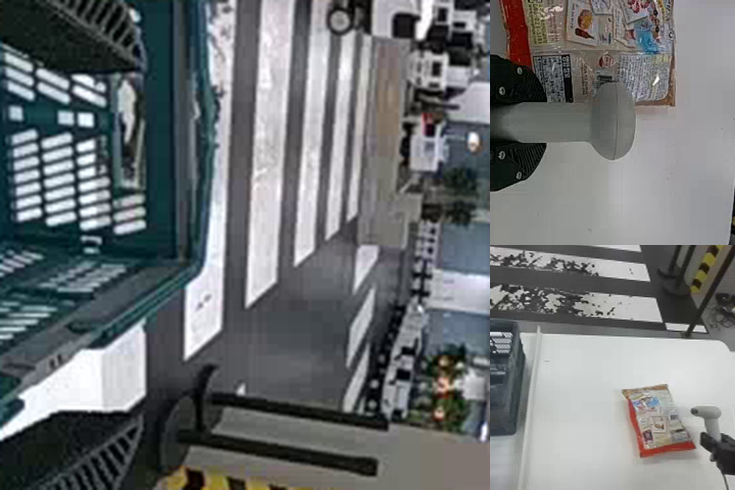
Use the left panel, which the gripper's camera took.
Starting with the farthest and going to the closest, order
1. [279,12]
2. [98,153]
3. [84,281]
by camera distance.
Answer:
1. [279,12]
2. [98,153]
3. [84,281]

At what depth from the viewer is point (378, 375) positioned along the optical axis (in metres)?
9.333

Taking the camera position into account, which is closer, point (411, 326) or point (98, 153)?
point (98, 153)

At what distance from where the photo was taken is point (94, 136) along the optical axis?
422 millimetres

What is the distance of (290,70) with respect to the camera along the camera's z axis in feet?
11.548

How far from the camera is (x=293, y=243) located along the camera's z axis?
411.0cm

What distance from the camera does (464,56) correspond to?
29.073 feet

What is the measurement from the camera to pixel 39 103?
43.2cm

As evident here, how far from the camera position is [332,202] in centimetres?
508.4

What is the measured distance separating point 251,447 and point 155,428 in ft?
1.290

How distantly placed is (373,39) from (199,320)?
14.311 ft

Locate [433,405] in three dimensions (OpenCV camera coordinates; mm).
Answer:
(3258, 2813, 9969)

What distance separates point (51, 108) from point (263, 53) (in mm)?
2793

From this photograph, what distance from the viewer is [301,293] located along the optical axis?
4.540m

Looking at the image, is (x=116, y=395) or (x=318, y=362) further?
(x=318, y=362)

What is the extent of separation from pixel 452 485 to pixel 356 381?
5692mm

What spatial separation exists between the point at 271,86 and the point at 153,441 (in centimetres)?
187.4

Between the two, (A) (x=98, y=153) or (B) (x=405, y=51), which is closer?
(A) (x=98, y=153)

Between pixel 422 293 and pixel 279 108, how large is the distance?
33.177 ft

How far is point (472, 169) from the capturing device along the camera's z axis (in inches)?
475.85

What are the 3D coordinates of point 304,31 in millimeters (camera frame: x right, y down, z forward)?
(372, -1327, 3698)

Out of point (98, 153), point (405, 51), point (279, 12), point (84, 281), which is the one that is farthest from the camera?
point (405, 51)

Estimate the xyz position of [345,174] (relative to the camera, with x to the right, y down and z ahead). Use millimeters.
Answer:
(948, -660, 5543)
